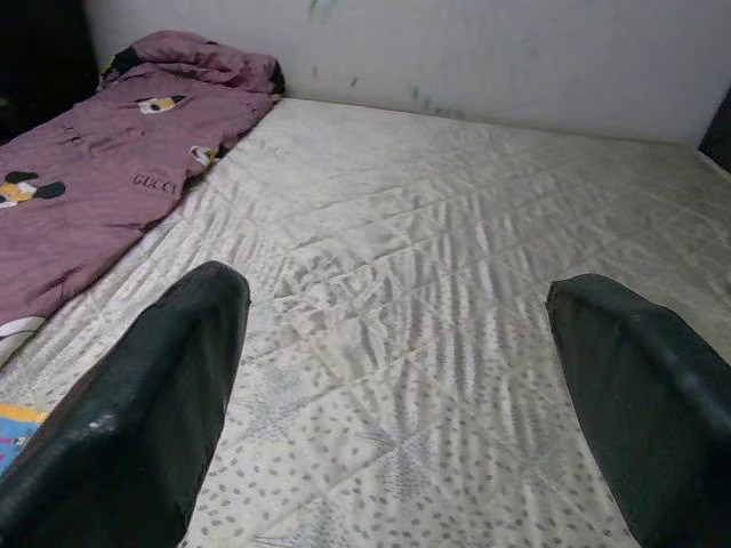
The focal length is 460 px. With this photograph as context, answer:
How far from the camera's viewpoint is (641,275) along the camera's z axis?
0.805 meters

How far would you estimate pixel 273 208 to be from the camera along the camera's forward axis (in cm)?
87.4

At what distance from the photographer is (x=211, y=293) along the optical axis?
8.1 cm

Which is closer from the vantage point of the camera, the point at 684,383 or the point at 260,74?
the point at 684,383

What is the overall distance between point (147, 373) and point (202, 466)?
26mm

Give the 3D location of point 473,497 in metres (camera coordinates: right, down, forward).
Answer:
(0.107, 0.227, 0.461)

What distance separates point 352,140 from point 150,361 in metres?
1.153

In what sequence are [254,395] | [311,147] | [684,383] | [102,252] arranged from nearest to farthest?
[684,383], [254,395], [102,252], [311,147]

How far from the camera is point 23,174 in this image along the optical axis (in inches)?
34.41

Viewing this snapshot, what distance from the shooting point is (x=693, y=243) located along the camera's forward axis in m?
0.916

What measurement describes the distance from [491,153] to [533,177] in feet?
0.467

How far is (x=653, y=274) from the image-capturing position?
2.664 ft

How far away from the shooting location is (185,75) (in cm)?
130.3

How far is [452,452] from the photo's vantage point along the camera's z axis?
1.633 feet

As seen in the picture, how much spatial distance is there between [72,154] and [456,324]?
0.833m

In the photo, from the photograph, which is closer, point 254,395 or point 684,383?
point 684,383

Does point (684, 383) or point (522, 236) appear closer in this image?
point (684, 383)

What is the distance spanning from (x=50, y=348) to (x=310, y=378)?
0.321 meters

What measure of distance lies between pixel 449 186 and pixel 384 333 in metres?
0.485

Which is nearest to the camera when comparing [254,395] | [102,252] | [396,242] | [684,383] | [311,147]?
[684,383]

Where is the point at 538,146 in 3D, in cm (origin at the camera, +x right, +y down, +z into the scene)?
(46.8, -33.1, 125.6)

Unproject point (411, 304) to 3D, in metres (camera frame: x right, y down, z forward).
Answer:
(0.068, 0.052, 0.687)

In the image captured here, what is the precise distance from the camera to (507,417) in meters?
0.541
